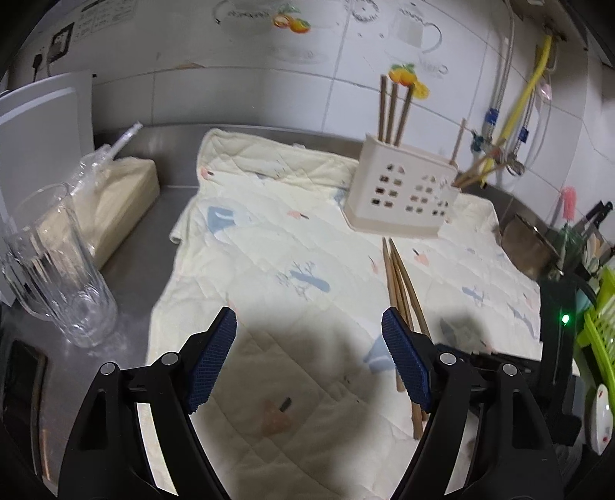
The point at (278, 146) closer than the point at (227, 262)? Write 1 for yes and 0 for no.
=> 0
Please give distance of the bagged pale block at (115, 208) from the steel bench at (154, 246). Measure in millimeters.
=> 77 mm
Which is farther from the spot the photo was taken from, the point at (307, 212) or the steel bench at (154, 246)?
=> The point at (307, 212)
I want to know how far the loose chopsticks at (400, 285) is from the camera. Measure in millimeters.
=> 278 mm
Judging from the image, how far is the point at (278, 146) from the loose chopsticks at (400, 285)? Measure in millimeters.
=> 281 mm
